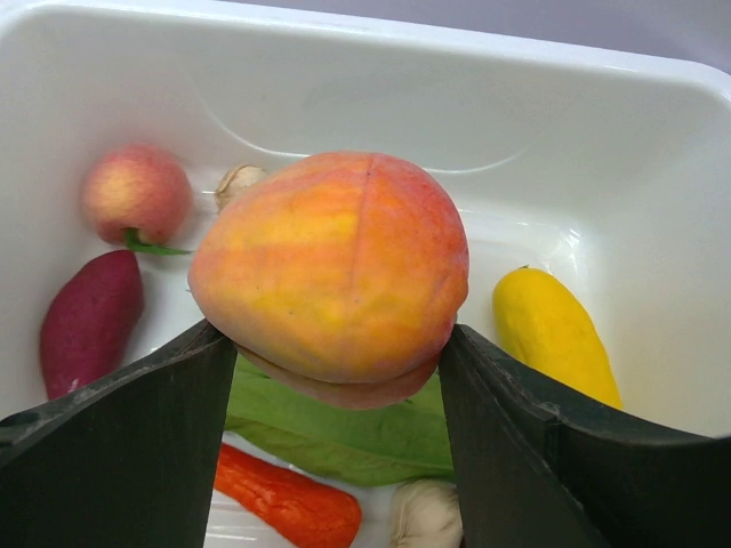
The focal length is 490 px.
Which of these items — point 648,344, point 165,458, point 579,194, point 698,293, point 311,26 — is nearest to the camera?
point 165,458

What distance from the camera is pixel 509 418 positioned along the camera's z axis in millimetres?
88

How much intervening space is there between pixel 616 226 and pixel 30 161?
38.8 cm

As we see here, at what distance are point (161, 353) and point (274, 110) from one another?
0.24 meters

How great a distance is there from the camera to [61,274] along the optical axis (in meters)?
0.31

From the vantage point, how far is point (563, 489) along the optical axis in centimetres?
6.8

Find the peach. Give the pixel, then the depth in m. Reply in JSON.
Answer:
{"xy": [334, 263], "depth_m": 0.105}

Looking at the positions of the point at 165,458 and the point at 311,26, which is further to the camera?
the point at 311,26

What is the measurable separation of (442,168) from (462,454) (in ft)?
0.91

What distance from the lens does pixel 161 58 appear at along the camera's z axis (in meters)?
0.28

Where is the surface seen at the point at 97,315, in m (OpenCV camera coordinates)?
(-0.163, 0.025, 0.293)

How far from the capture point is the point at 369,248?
0.348 ft

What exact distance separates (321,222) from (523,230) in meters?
0.32

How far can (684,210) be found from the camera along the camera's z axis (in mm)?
307

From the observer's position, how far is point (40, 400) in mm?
295

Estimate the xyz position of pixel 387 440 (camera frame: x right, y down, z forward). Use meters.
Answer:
(0.012, 0.093, 0.277)

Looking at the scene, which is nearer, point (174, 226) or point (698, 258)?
point (698, 258)

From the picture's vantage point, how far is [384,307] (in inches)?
4.16
